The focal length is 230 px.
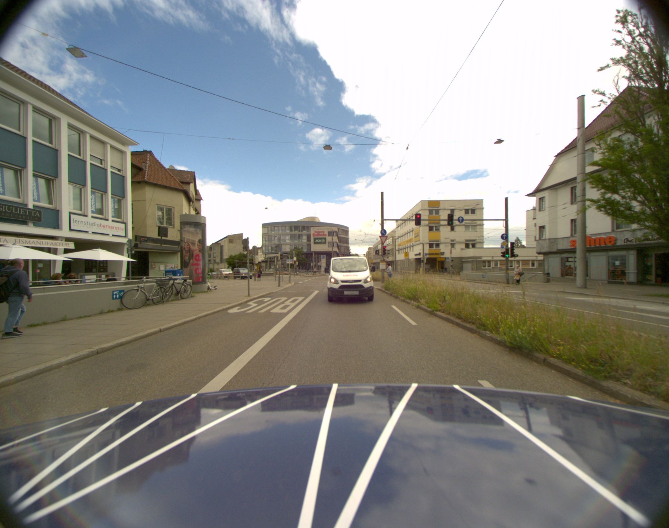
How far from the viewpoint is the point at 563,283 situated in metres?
21.6

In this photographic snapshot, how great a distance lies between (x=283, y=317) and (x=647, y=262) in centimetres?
2605

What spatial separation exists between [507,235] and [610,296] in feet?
28.7

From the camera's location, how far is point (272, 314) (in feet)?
27.7

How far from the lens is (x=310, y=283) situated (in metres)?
22.7

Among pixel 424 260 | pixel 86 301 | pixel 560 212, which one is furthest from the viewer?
pixel 424 260

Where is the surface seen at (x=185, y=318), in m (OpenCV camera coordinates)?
(-4.77, 1.64, 7.45)

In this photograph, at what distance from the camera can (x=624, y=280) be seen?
58.1 feet

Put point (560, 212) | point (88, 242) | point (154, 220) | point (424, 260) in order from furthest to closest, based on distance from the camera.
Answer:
point (424, 260) > point (560, 212) > point (154, 220) > point (88, 242)

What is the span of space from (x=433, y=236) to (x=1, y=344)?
2002 inches

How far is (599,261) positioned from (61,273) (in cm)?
3709

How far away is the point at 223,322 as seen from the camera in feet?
23.9

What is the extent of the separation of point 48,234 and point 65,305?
357 inches

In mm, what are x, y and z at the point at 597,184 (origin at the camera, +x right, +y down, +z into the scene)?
(14199, -4431, 12731)

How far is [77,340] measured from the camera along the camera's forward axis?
202 inches

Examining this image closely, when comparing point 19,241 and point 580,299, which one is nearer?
point 19,241

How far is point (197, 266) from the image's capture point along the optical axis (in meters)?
14.4

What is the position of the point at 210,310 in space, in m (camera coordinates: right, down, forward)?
(-4.69, 1.63, 8.81)

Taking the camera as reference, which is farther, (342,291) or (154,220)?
(154,220)

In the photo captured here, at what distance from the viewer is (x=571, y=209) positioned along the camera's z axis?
71.2 feet

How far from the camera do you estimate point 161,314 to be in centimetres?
794

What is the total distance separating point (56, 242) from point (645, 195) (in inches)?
1155

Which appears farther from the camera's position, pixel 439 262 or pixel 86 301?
pixel 439 262
